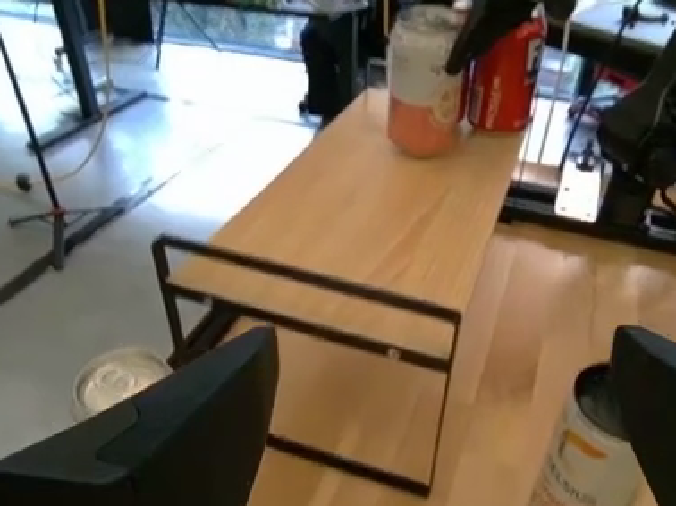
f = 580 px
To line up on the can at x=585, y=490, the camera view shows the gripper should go down.
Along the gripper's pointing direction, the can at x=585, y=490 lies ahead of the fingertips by 16cm.
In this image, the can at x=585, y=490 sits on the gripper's right.
